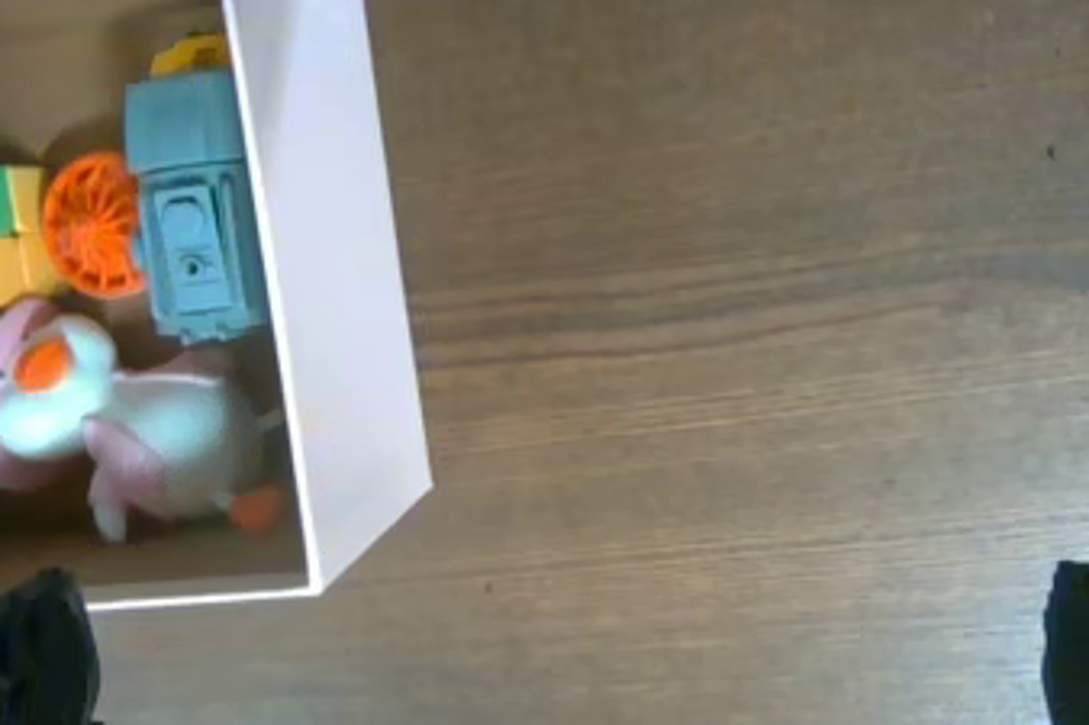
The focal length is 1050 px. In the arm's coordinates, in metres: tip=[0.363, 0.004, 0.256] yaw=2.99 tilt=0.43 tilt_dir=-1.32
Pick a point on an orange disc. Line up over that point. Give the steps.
Orange disc: pixel (88, 201)
Going straight down, the gripper lands at: (684, 324)
Error right in the image ≈ -0.205 m
Error up in the image ≈ 0.040 m
Image right, in the arm's axes = (cos(yaw), sin(yaw)) = (cos(2.99), sin(2.99)) = (-0.989, 0.151)
Image up, in the arm's axes = (-sin(yaw), cos(yaw)) = (-0.151, -0.989)
Move = error right × image right + error up × image up = -0.205 × (-0.989, 0.151) + 0.040 × (-0.151, -0.989) = (0.197, -0.071) m
Target = tip + move = (0.363, 0.004) + (0.197, -0.071) = (0.560, -0.067) m
Length of the move = √(0.197² + (-0.071)²) = 0.209 m
Lined up already (within 0.02 m)? 0.209 ≥ 0.02, so no
